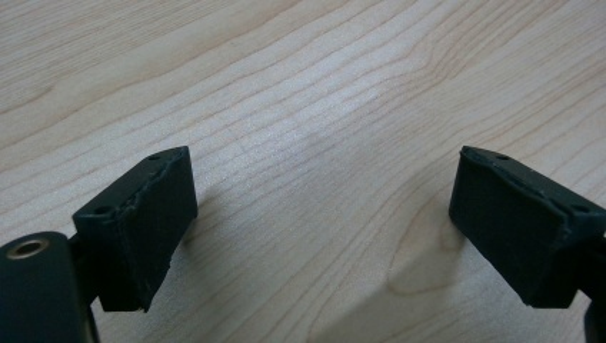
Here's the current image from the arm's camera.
Camera distance of the spot at x=410, y=146, in cm? Round it. Use a full sentence.
The scene depth at the spot at x=410, y=146 is 11 centimetres.
What distance is there between the spot at x=460, y=57 and the spot at x=229, y=36, in cm? Round it. Use a full sentence.
The segment joining the spot at x=460, y=57 and the spot at x=229, y=36 has a length of 10 centimetres.
How far back from the lens is the spot at x=460, y=57, in cm? Round it. Use a full sentence.
By my estimate, the spot at x=460, y=57 is 13 centimetres from the camera.
So how far away from us is the spot at x=85, y=30 in this picture, in cm? Round it. Use a full sentence.
The camera sees the spot at x=85, y=30 at a depth of 13 centimetres.
Is the spot at x=142, y=93 in excess of 5 centimetres from the lens?
Yes
Depth reading at the spot at x=500, y=126, in cm? Round it. Use a full sentence.
In camera coordinates, the spot at x=500, y=126 has a depth of 11 centimetres.
How far off is the spot at x=230, y=303 from whoever took this picture, in cm? Round it. Use a full sentence.
The distance between the lens and the spot at x=230, y=303 is 9 centimetres.
